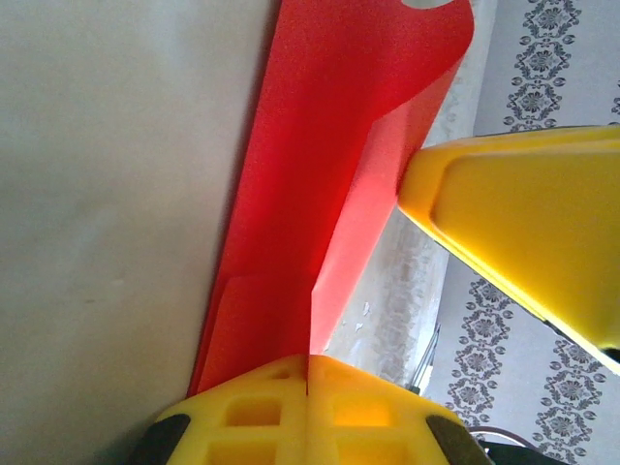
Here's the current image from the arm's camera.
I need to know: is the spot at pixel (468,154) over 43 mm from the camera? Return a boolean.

true

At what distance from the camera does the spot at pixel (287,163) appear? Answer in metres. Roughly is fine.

0.08 m

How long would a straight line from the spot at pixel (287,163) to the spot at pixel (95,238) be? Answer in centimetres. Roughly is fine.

4 cm

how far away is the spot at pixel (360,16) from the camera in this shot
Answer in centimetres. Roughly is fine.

9 cm

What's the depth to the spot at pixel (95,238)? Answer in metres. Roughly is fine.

0.05 m

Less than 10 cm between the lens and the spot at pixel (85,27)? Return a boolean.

true

